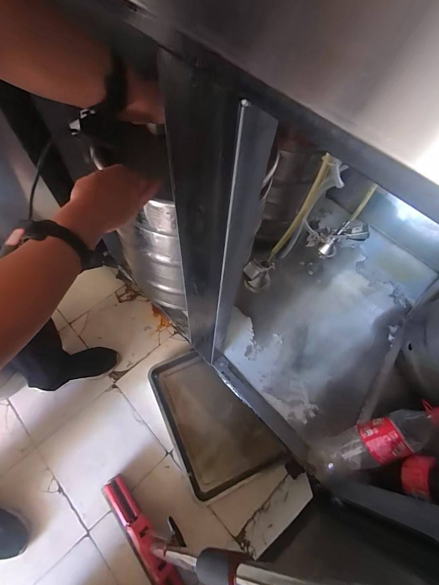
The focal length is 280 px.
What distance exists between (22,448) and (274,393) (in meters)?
0.813

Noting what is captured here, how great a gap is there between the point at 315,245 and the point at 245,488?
0.874 meters

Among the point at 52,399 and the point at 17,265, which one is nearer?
the point at 17,265

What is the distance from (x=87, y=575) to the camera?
720 millimetres

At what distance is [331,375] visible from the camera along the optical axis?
0.871 meters

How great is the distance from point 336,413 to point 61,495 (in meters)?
0.849

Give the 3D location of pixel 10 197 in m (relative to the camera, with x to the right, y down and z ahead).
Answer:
(-0.514, -0.231, 0.675)

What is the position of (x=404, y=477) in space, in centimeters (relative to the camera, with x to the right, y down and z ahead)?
(40.0, 40.2, 58.8)

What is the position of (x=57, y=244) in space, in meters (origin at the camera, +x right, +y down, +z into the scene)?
(-0.196, -0.057, 0.332)

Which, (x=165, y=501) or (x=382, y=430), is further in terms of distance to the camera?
(x=165, y=501)

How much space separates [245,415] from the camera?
0.908 meters

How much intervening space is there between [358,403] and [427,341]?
9.95 inches

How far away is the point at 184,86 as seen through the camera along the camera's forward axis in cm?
22.0

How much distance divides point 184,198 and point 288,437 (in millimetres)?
692

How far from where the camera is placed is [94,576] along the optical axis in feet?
2.368

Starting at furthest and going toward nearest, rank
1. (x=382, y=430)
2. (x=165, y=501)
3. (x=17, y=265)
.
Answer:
(x=165, y=501), (x=382, y=430), (x=17, y=265)

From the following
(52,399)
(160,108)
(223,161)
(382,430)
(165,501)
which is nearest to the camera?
(223,161)

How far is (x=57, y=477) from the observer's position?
793 mm

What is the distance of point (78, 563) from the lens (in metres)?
0.754

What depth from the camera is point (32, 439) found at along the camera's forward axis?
0.844 meters

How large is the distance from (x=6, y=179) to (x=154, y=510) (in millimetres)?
953

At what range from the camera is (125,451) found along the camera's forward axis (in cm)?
81.8

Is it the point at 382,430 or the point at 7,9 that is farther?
the point at 382,430
